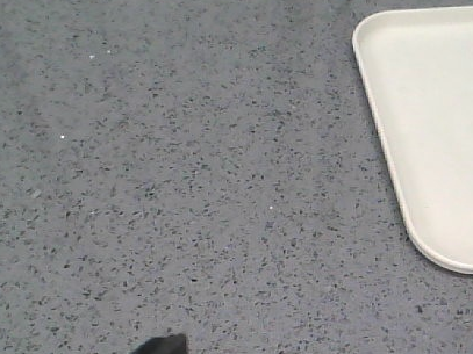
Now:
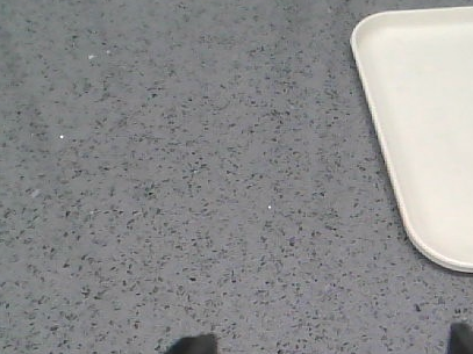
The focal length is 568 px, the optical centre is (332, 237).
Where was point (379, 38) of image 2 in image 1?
[381, 38]
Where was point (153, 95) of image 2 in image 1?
[154, 95]
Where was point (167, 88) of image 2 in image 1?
[168, 88]
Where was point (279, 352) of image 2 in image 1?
[280, 353]
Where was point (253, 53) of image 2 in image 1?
[255, 53]
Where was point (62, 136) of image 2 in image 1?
[63, 136]
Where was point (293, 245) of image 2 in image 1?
[294, 246]
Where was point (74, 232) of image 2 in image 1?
[75, 233]
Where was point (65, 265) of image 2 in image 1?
[66, 265]
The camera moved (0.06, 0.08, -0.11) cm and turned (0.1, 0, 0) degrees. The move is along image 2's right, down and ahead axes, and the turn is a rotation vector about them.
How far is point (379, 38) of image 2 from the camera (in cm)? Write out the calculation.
Same point in image 1: (381, 38)
Lens distortion: small
Without the rotation = (381, 38) rotated by (-0.1, 0, 0) degrees = (381, 39)
Shift in x = 381 − 379 = 2 px, too small to triangulate
Depth by eye ≈ 40.9 cm
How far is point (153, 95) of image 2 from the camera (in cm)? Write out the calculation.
Same point in image 1: (154, 95)
Lens distortion: small
Without the rotation = (154, 95) rotated by (-0.1, 0, 0) degrees = (154, 96)
Shift in x = 154 − 153 = 1 px, too small to triangulate
Depth by eye ≈ 36.7 cm
